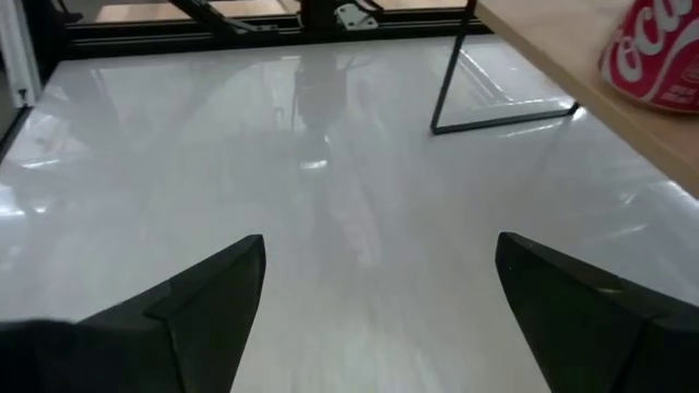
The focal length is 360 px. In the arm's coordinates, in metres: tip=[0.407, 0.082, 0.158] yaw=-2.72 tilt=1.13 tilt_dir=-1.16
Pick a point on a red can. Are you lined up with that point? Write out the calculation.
Red can: pixel (649, 61)
Going straight down, the gripper lands: below the image
Offset right in the image ≈ 0.147 m
Offset up in the image ≈ 0.116 m
Image right, in the arm's axes = (cos(yaw), sin(yaw)) = (cos(-2.72), sin(-2.72)) = (-0.912, -0.409)
Image up, in the arm's axes = (-sin(yaw), cos(yaw)) = (0.409, -0.912)
Move = offset right × image right + offset up × image up = 0.147 × (-0.912, -0.409) + 0.116 × (0.409, -0.912) = (-0.087, -0.166) m
New position = tip + move = (0.407, 0.082) + (-0.087, -0.166) = (0.320, -0.084) m
Length of the move = √((-0.087)² + (-0.166)²) = 0.187 m
Lined up (within 0.02 m)? 0.187 ≥ 0.02, so no
